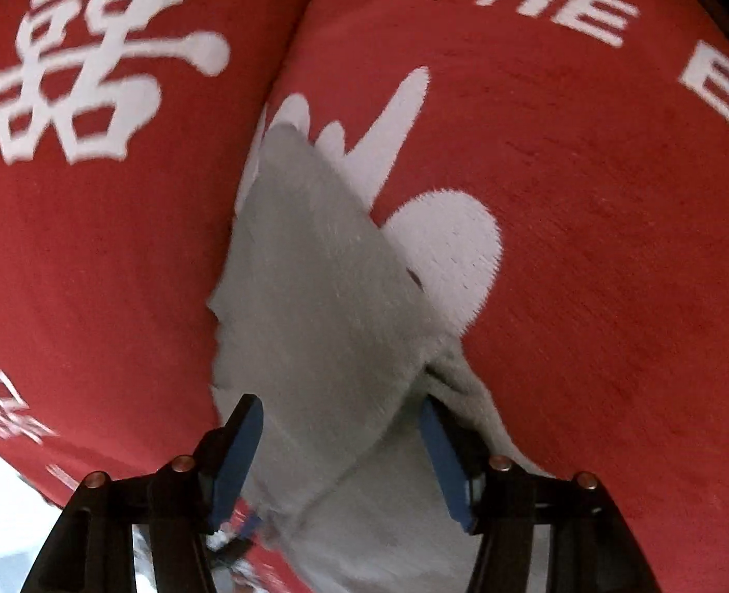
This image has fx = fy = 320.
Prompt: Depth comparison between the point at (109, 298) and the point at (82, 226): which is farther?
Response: The point at (109, 298).

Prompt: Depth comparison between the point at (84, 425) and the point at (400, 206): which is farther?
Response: The point at (84, 425).

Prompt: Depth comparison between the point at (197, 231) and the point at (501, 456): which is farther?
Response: The point at (197, 231).

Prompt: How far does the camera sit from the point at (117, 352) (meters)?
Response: 0.233 m.

